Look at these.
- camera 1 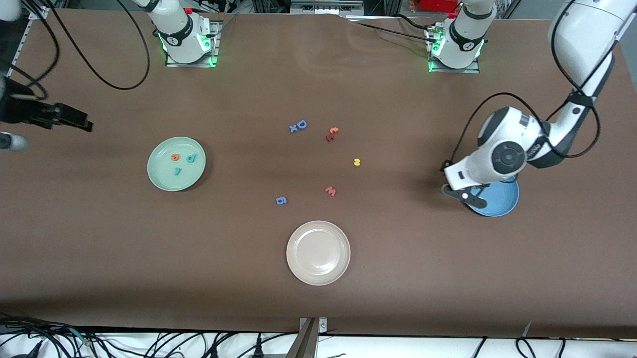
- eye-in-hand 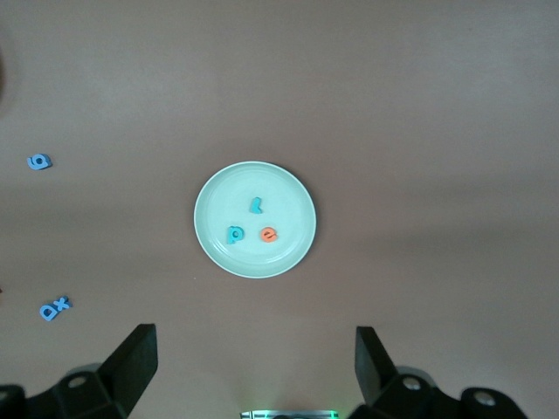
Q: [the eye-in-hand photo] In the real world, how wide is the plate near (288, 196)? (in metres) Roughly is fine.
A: 0.20 m.
